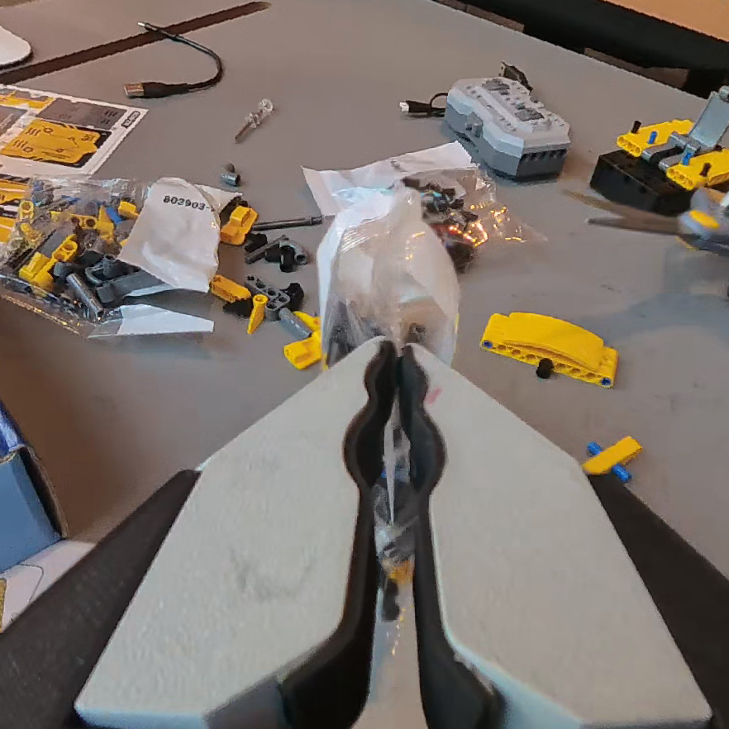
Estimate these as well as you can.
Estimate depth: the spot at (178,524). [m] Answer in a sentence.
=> The distance between the lens and the spot at (178,524) is 0.086 m.
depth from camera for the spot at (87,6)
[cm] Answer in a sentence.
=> The distance from the camera to the spot at (87,6) is 64.4 cm.
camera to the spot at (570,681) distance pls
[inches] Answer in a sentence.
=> In camera coordinates, the spot at (570,681) has a depth of 2.5 in.
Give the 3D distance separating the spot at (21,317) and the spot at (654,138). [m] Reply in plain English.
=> Straight-line distance, the spot at (21,317) to the spot at (654,138): 0.420 m.
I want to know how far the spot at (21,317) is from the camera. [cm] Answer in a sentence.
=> The spot at (21,317) has a depth from the camera of 34.5 cm.
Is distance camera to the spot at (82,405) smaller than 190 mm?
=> No.
